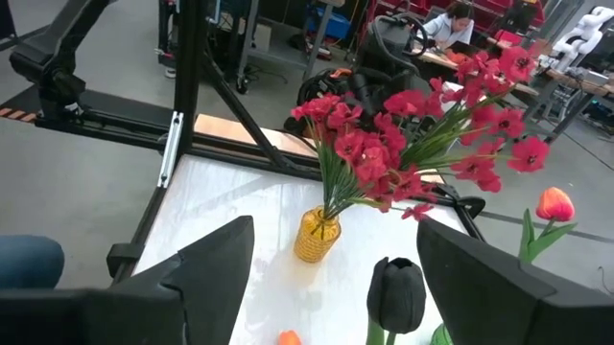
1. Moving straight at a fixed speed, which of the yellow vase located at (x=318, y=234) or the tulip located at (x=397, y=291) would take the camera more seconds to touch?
the yellow vase
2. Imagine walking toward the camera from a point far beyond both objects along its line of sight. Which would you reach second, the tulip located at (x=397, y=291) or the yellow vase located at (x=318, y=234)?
the tulip
